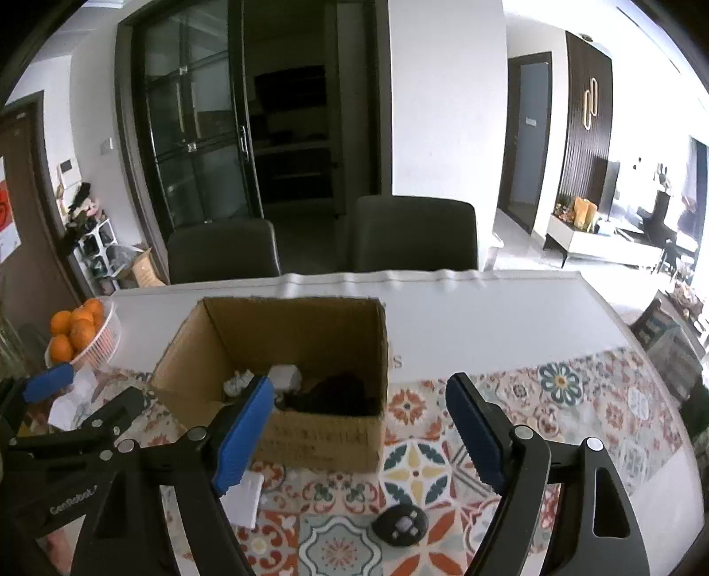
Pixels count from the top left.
Depth to the spot at (415,268), please.
roughly 76.9 centimeters
Depth to the spot at (500,104), please.
roughly 96.1 centimeters
Depth to the spot at (473,251), please.
roughly 73.5 centimeters
Depth to the spot at (430,448), please.
roughly 30.6 centimeters
Depth to the spot at (265,233), please.
roughly 62.8 centimeters
Depth to the spot at (520,229), please.
roughly 268.7 centimeters
